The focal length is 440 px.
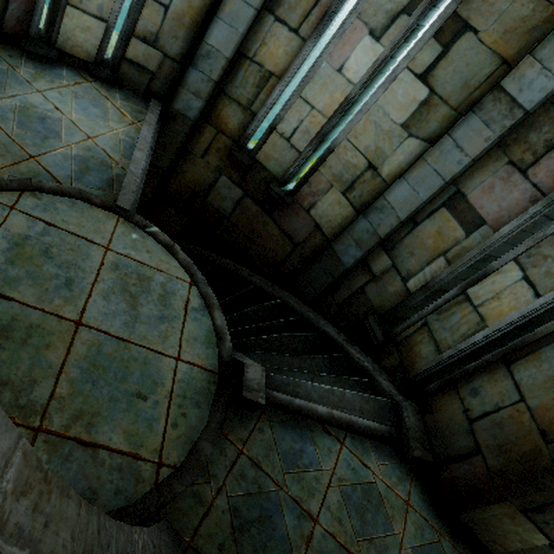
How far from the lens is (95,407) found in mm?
3609

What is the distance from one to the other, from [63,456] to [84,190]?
9.56 feet

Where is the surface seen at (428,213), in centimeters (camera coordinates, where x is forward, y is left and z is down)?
(605, -194, -85)

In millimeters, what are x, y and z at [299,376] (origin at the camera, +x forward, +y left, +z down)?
(5505, -237, 1202)

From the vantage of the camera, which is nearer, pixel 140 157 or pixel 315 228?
pixel 140 157

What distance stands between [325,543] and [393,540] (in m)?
0.88

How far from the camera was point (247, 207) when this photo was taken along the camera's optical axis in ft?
25.4

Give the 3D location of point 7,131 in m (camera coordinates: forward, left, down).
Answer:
(4.74, 3.11, -1.68)

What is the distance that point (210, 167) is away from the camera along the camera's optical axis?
7528mm

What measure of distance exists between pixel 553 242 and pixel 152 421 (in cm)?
445

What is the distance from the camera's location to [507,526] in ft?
16.0

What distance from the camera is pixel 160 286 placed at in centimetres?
477

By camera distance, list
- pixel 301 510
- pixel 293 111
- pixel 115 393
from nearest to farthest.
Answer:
1. pixel 115 393
2. pixel 301 510
3. pixel 293 111

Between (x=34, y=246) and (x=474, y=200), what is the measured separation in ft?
16.5

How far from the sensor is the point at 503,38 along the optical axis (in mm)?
5213

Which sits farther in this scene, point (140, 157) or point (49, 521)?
point (140, 157)

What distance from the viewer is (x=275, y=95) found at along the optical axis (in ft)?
21.4

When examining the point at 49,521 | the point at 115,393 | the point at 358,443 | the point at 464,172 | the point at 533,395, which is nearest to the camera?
the point at 49,521

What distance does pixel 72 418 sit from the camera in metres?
3.45

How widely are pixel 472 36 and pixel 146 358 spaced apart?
5151mm

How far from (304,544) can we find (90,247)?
3.49 m

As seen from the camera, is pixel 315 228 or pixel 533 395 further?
pixel 315 228

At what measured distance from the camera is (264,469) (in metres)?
4.25
